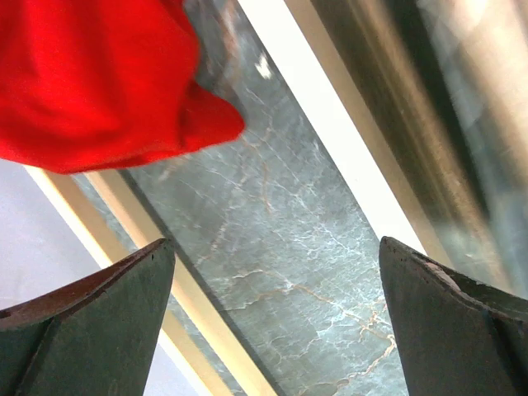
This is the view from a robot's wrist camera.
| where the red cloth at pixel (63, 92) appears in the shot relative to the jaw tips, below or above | Above |
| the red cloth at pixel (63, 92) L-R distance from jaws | Left by 9 centimeters |
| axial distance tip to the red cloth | 4 centimeters |
